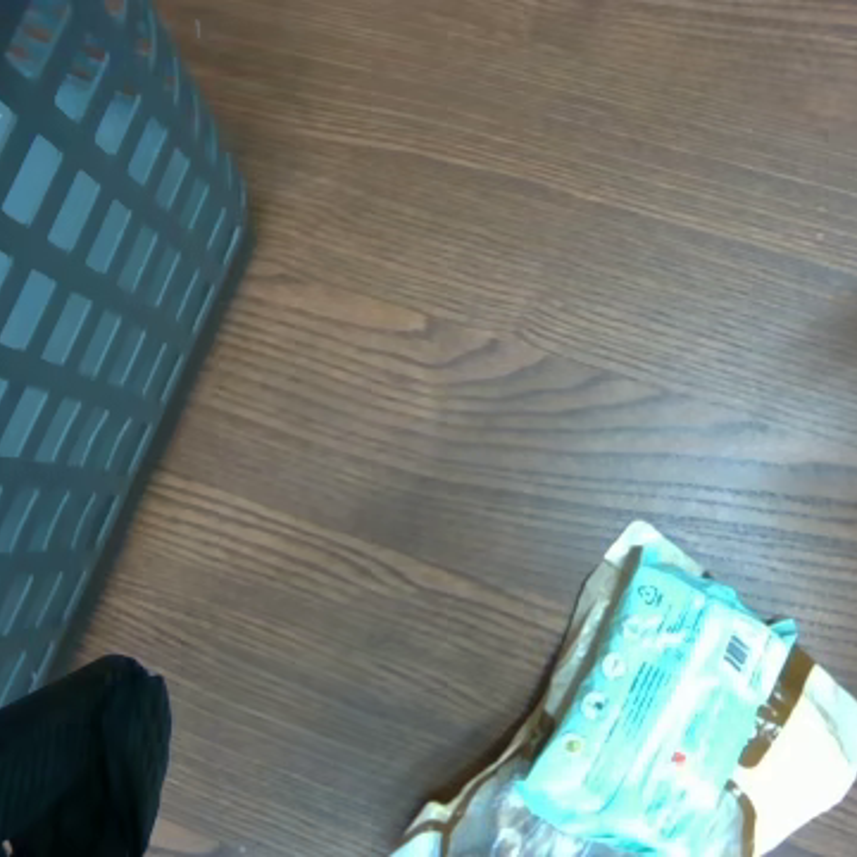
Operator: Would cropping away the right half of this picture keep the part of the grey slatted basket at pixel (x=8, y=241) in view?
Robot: yes
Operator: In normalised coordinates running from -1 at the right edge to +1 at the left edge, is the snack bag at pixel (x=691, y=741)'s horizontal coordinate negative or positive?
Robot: negative
